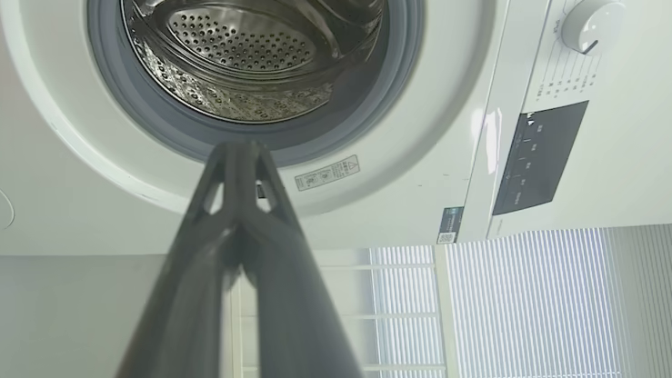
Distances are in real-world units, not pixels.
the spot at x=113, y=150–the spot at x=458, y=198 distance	435 millimetres
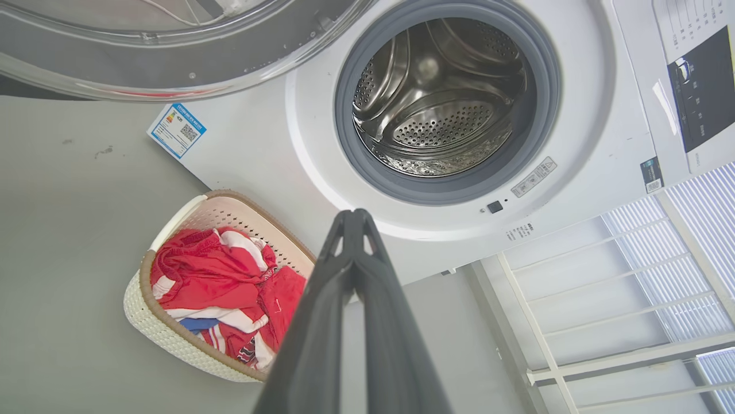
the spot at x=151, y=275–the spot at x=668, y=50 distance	784 millimetres
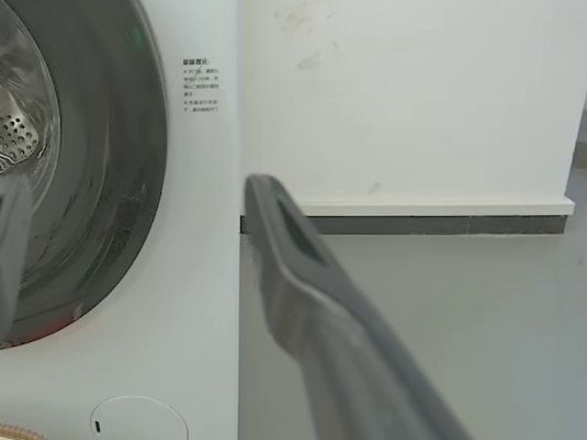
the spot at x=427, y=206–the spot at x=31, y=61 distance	927 millimetres
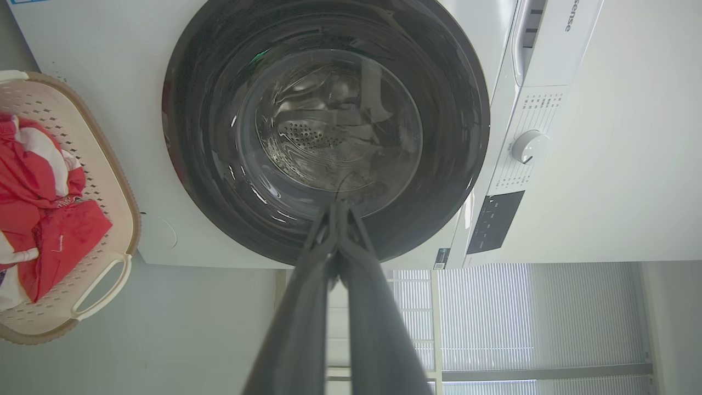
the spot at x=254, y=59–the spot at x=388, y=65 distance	186 millimetres
